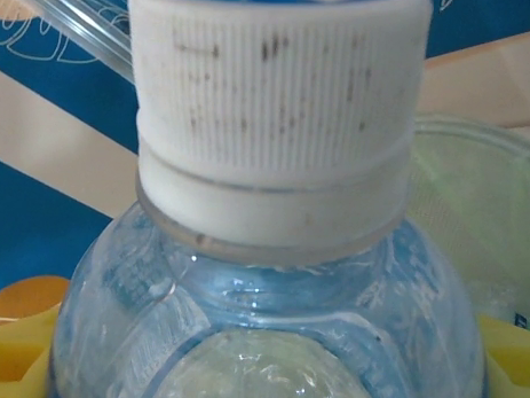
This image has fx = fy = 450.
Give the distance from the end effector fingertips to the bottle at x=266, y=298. 19 mm
